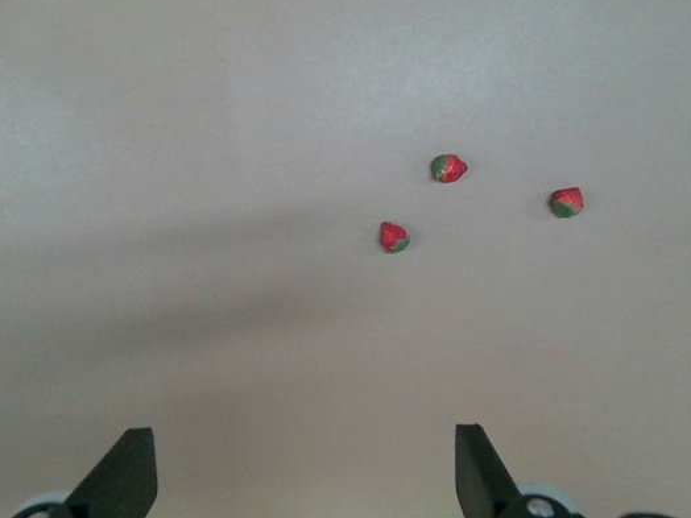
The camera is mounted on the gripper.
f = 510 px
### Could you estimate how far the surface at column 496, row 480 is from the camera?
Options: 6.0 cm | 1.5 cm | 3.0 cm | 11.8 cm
11.8 cm

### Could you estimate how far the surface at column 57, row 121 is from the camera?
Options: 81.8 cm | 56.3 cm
56.3 cm

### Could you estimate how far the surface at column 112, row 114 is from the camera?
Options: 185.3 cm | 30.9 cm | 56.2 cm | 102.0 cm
56.2 cm

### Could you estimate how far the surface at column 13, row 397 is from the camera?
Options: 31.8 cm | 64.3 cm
64.3 cm

